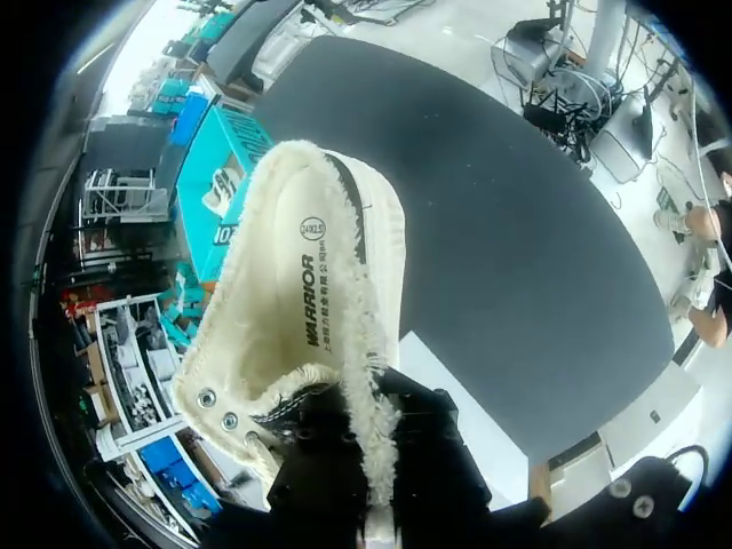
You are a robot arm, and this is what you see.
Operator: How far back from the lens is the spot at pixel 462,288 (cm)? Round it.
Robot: about 35 centimeters
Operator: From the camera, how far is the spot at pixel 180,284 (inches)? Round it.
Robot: about 46 inches
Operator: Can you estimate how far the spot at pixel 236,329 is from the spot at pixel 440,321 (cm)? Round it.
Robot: about 32 centimeters
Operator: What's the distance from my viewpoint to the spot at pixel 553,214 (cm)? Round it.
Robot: about 27 centimeters
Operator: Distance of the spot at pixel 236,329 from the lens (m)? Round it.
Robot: about 0.10 meters
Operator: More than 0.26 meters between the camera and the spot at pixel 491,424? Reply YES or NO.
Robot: YES
